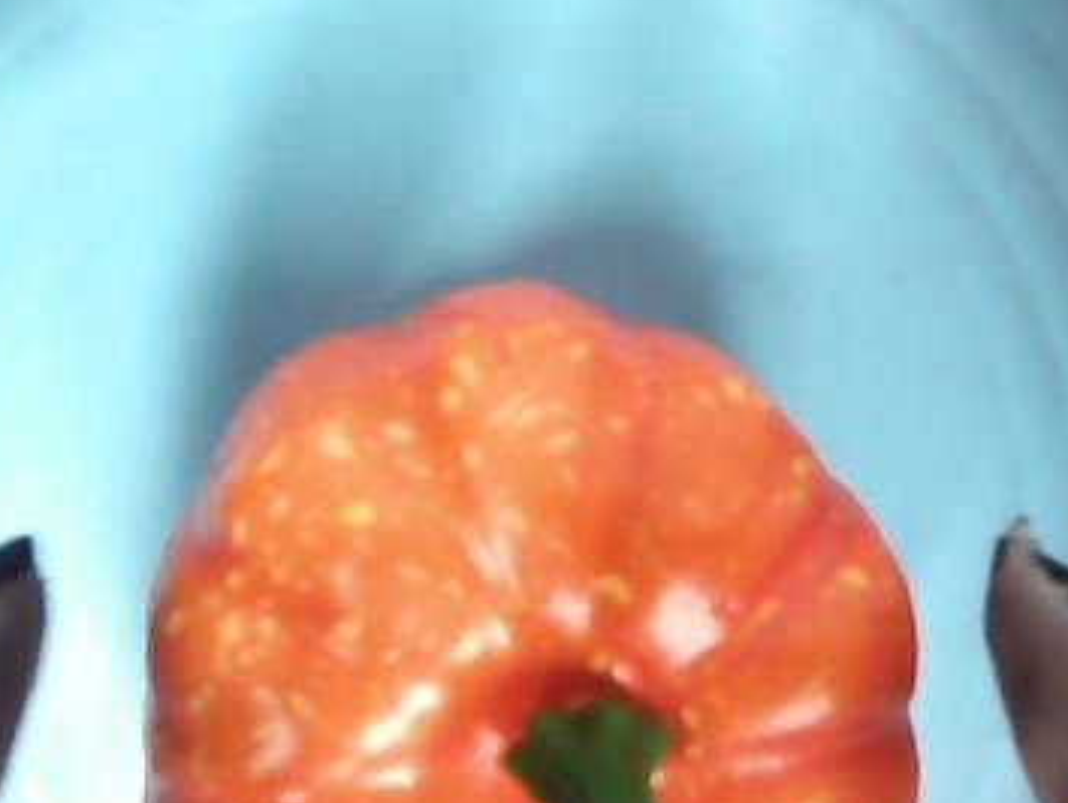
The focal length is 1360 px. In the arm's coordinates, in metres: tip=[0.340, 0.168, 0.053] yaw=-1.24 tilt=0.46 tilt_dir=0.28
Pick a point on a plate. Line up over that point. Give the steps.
Plate: pixel (441, 46)
Where the gripper would land: (521, 572)
Offset right in the image: about -0.010 m
Offset up in the image: about 0.064 m
Image right, in the arm's axes = (cos(yaw), sin(yaw)) = (cos(-1.24), sin(-1.24)) = (0.325, -0.946)
Image up, in the arm's axes = (-sin(yaw), cos(yaw)) = (0.946, 0.325)
Move = offset right * image right + offset up * image up = -0.010 * (0.325, -0.946) + 0.064 * (0.946, 0.325) = (0.057, 0.030) m
Goal = tip + move = (0.340, 0.168) + (0.057, 0.030) = (0.397, 0.198) m
Length of the move = sqrt(0.057^2 + 0.030^2) = 0.064 m
Lined up already (within 0.02 m)? 0.064 >= 0.02, so no
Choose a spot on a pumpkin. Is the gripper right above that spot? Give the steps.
Pumpkin: pixel (529, 662)
Where the gripper would land: (521, 572)
Offset right in the image: about 0.000 m
Offset up in the image: about -0.005 m
Image right, in the arm's axes = (cos(yaw), sin(yaw)) = (cos(-1.24), sin(-1.24)) = (0.325, -0.946)
Image up, in the arm's axes = (-sin(yaw), cos(yaw)) = (0.946, 0.325)
Move = offset right * image right + offset up * image up = 0.000 * (0.325, -0.946) + (-0.005) * (0.946, 0.325) = (-0.005, -0.002) m
Goal = tip + move = (0.340, 0.168) + (-0.005, -0.002) = (0.335, 0.166) m
Length of the move = sqrt((-0.005)^2 + (-0.002)^2) = 0.005 m
Lined up (within 0.02 m)? 0.005 < 0.02, so yes
